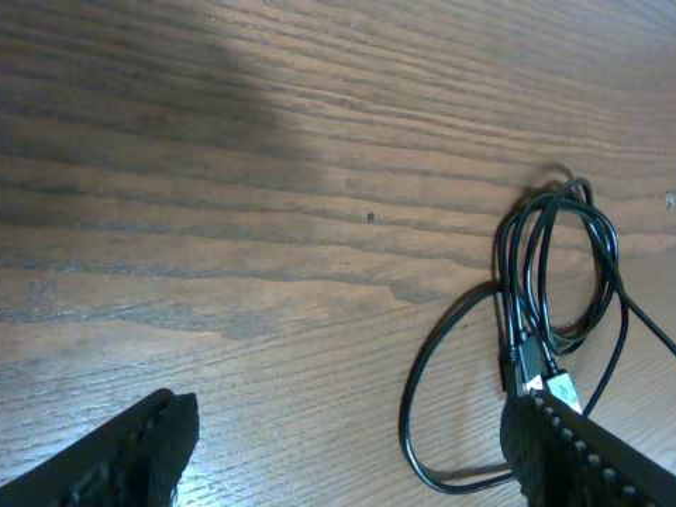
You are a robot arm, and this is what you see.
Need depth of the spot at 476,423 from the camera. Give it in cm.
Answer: 24.3 centimeters.
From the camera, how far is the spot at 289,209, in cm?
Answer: 18.2 centimeters.
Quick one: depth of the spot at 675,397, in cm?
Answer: 38.8 centimeters.
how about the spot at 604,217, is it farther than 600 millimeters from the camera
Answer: No.
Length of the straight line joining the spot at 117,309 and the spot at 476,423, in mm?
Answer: 188 millimeters.
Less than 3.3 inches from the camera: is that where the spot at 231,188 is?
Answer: No.
